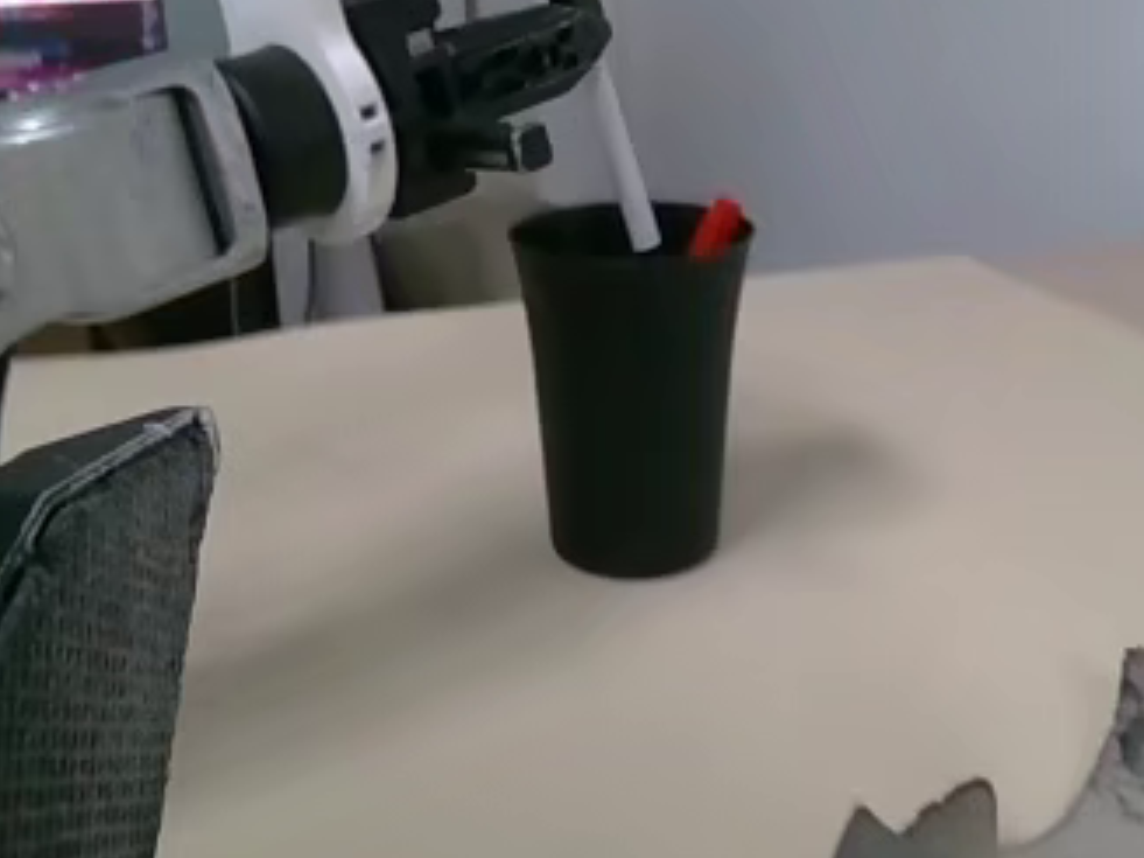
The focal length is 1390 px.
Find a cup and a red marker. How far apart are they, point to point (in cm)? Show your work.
Cup: at (603, 481), depth: about 45.3 cm
Red marker: at (722, 225), depth: about 45.8 cm
Gap in the image plane: about 9.3 cm
Depth gap = 45.8 - 45.3 = 0.5 cm
Distance = sqrt(gap in the image plane^2 + depth gap^2) = sqrt(9.3^2 + 0.5^2) = 9.3 cm
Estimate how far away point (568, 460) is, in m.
0.456
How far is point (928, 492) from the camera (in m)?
0.524
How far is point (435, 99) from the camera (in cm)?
39.3
